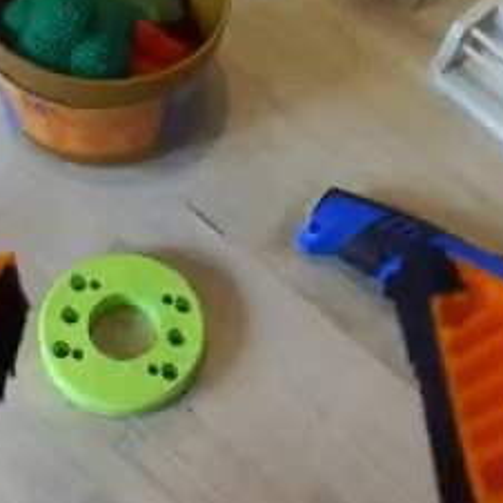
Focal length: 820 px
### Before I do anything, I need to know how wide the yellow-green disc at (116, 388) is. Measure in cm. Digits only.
8.5

